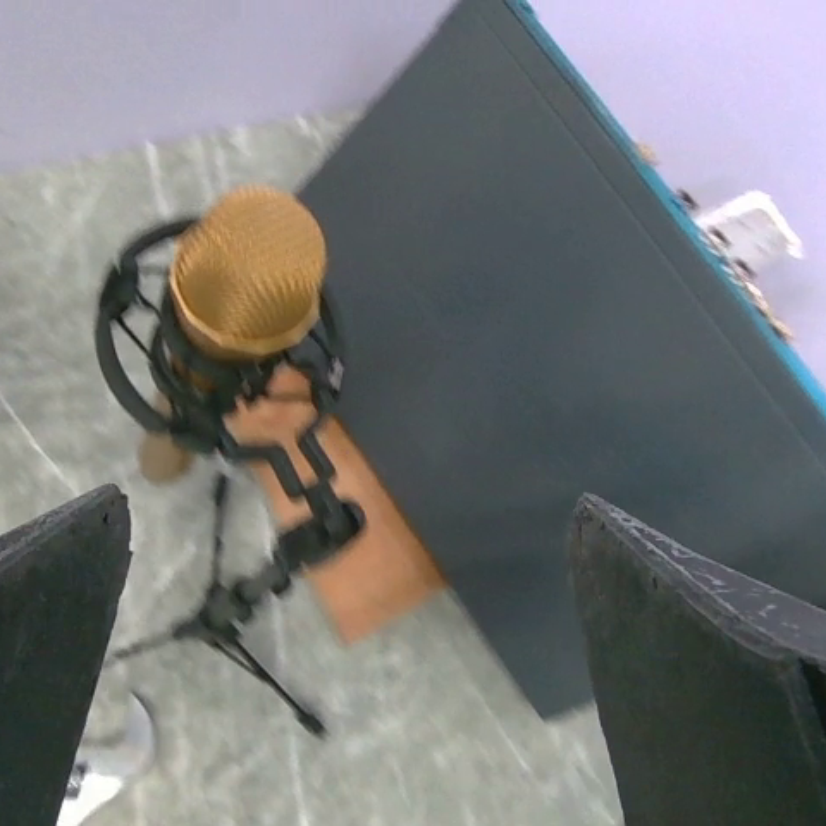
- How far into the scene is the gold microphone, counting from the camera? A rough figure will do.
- About 9 inches.
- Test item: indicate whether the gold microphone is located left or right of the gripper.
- I'd say left.
